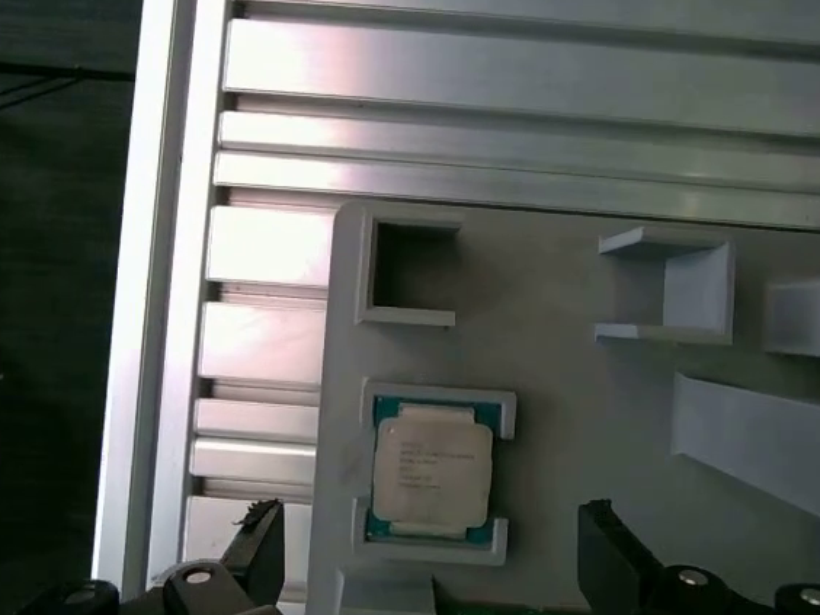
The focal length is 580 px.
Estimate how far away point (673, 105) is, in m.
0.241
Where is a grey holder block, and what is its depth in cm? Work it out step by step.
Pixel: (698, 258)
Opposite edges: (663, 340), (667, 228)
Span in the image = sqrt((667 - 663)^2 + (340 - 228)^2) = 112 px
True span: about 3.8 cm
Distance = focal length * true span / span in the image = 580 * 3.8 / 112 = 19.7 cm
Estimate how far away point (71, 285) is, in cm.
106.4
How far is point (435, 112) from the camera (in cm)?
24.3
